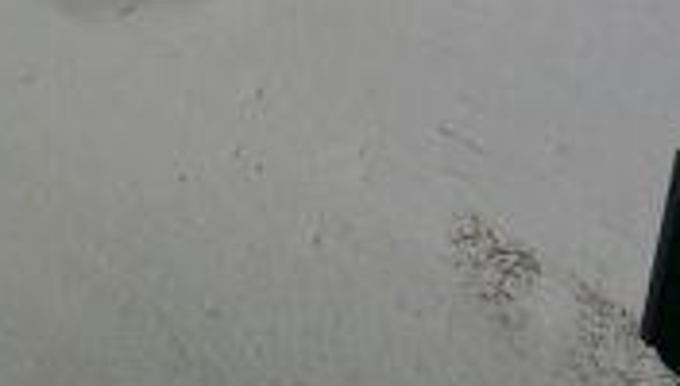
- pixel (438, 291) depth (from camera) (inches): 7.0
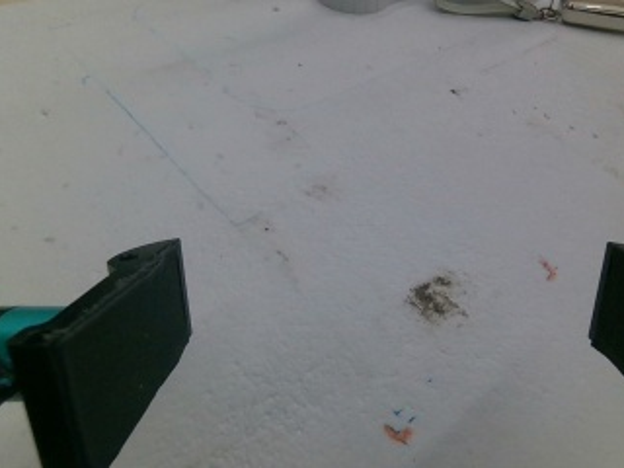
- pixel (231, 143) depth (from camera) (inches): 8.7
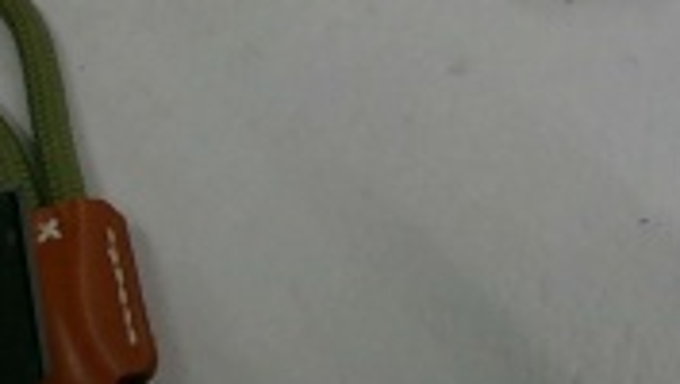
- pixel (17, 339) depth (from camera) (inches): 3.5
